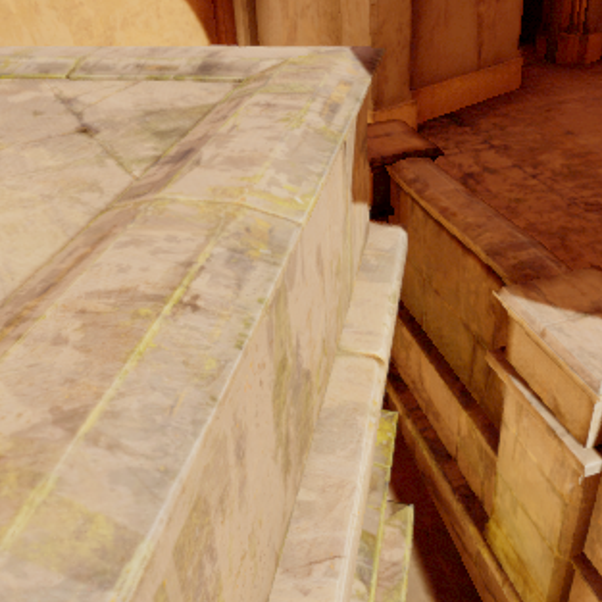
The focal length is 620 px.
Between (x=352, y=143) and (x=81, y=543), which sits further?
(x=352, y=143)

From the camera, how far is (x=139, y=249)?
45.7 inches

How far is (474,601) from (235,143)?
419 centimetres

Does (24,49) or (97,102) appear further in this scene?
(24,49)

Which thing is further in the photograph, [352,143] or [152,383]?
[352,143]

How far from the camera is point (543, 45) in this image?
395 inches

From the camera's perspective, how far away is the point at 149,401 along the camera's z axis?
0.87m

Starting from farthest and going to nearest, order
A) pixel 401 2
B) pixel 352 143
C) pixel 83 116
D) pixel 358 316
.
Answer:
pixel 401 2 → pixel 358 316 → pixel 352 143 → pixel 83 116

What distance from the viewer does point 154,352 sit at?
3.07ft

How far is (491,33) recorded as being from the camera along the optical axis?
819 cm

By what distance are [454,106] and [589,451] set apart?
21.6ft

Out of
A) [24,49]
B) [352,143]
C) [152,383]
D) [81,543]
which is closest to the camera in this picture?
[81,543]

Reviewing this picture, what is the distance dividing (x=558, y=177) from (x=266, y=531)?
20.0 ft

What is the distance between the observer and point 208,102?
2013 millimetres

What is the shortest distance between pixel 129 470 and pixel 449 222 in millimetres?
3180

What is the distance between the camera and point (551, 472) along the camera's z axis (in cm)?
314

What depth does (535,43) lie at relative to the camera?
10.1 metres

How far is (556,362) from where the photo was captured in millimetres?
2828

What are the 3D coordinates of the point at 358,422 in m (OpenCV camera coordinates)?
(0.18, 0.36, 2.03)

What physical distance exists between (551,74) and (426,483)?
7.32 metres

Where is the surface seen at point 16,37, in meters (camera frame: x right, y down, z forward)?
(-3.73, -3.45, 7.52)

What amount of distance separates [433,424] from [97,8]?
6950 mm

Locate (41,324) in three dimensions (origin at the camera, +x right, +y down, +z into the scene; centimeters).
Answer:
(-41, 3, 99)
